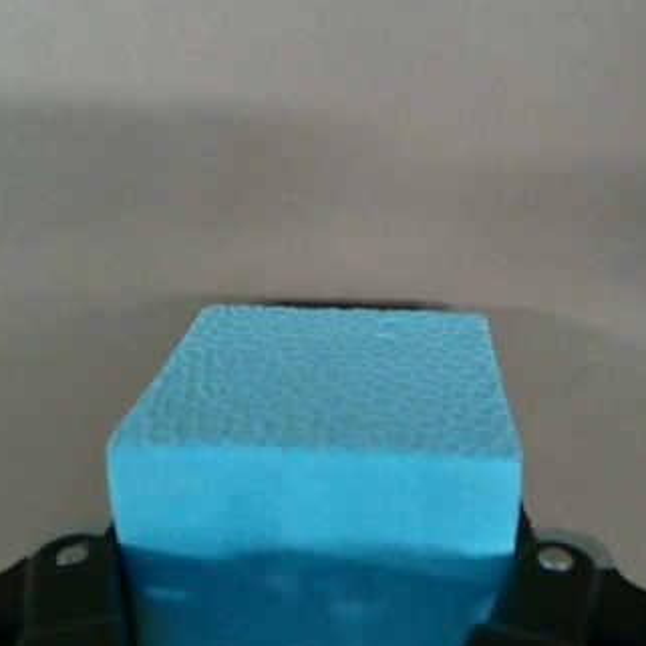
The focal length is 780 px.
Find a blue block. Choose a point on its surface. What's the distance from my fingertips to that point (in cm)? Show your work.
Where the fingertips would meet: at (335, 508), depth ≈ 16.4 cm
Blue block: at (318, 461), depth ≈ 10.6 cm
Forward = object depth − fingertip depth = 10.6 − 16.4 = -5.8 cm
Right of the fingertips ≈ 0.1 cm
Down from the fingertips ≈ -2.9 cm
Distance = √(forward² + right² + down²) = √((-5.8)² + 0.1² + (-2.9)²) = 6.5 cm
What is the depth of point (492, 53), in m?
0.16
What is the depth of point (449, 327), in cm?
15.1
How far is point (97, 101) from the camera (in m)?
0.17
